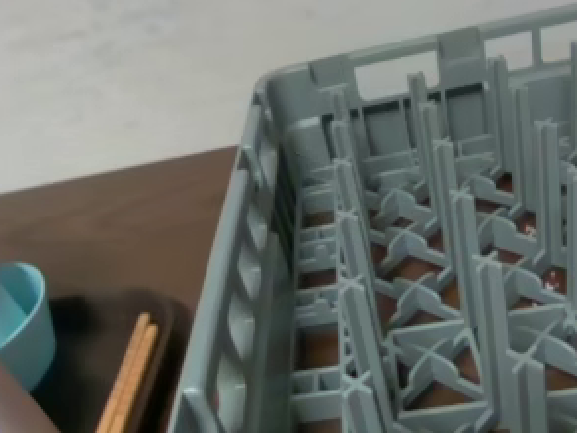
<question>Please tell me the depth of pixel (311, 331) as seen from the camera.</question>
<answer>Looks like 36.5 cm.</answer>
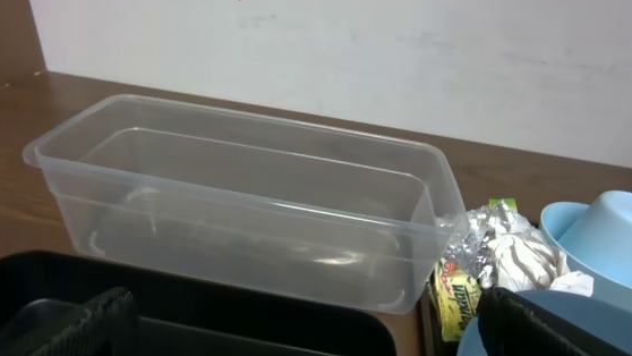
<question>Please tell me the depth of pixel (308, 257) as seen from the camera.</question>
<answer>Looks like 27.3 cm.</answer>
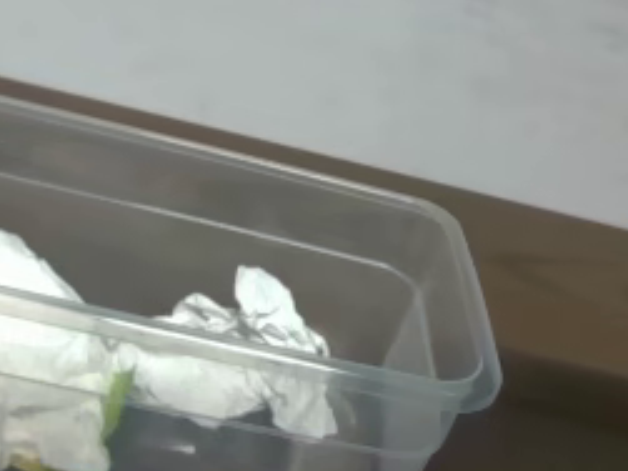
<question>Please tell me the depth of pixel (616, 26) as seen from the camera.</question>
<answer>Looks like 57.3 cm.</answer>
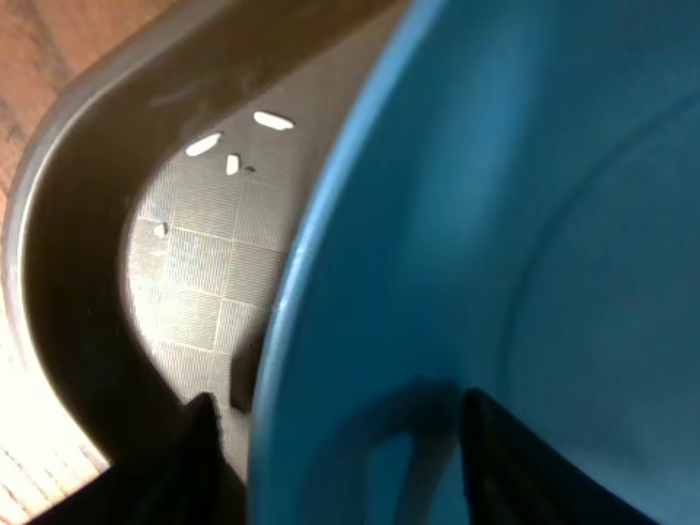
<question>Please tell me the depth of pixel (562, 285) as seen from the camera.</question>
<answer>Looks like 9.5 cm.</answer>
